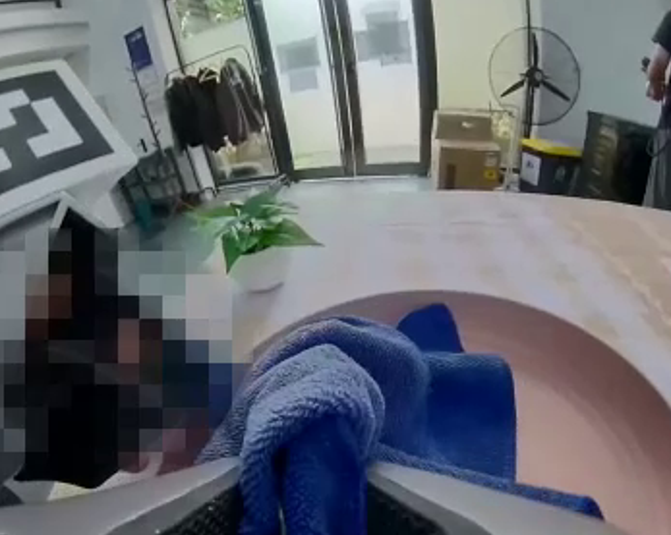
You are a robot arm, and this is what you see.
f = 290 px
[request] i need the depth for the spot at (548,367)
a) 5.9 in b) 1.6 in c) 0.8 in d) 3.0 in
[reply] a
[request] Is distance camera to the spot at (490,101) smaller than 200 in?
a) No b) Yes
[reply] b
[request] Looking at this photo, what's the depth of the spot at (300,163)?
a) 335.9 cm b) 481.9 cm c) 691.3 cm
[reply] a
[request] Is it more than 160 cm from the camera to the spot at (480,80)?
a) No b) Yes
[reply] b
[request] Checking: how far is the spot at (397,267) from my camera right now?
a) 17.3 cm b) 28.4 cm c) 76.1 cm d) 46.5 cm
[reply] b
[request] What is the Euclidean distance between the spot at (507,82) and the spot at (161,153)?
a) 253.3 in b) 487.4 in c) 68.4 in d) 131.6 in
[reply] d
